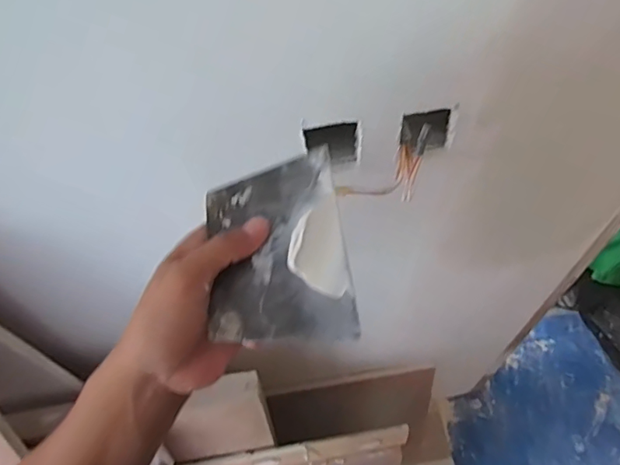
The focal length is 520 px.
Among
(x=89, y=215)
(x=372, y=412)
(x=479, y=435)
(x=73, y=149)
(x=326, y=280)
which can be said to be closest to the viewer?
(x=326, y=280)

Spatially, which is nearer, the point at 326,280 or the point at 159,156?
the point at 326,280

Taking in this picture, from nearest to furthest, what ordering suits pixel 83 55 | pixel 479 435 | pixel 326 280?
pixel 326 280, pixel 83 55, pixel 479 435

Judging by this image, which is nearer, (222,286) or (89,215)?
(222,286)

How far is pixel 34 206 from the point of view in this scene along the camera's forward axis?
0.650 metres

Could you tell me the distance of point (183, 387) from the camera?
1.151 feet

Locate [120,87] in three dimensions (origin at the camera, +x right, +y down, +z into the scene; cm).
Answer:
(-23.7, -18.2, 65.6)

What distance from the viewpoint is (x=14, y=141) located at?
0.581m

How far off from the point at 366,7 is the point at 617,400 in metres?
1.371

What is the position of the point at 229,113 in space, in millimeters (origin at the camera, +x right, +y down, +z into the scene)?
(-122, -179, 789)

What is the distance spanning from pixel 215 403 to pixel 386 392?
0.494 m

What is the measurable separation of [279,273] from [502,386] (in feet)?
4.651

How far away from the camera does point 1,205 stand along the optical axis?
0.614m

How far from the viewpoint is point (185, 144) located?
771 millimetres

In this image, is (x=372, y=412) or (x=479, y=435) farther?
(x=479, y=435)

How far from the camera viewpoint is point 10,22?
0.488 m

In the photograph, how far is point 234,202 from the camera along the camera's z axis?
375 mm

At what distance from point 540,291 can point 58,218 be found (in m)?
0.814

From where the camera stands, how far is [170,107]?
28.57 inches

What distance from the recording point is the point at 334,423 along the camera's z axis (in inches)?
46.18

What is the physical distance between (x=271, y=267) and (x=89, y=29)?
0.401 meters

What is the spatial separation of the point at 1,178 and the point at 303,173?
0.410 m

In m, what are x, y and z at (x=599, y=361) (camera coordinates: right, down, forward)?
(0.887, 0.395, 1.605)
